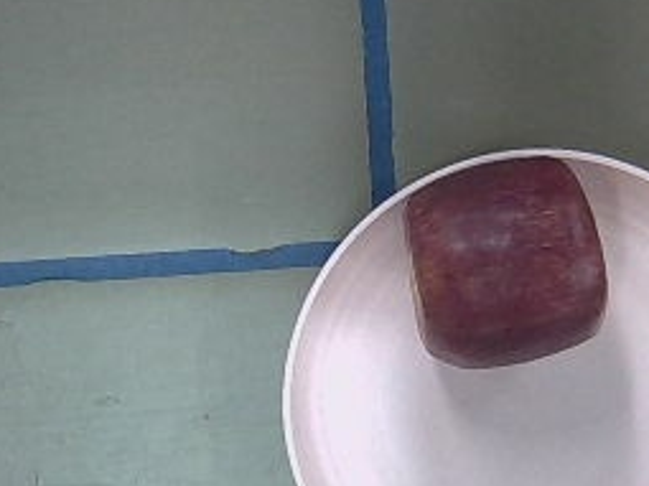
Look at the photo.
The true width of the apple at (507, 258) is 0.064 m.
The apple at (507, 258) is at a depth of 0.397 m.
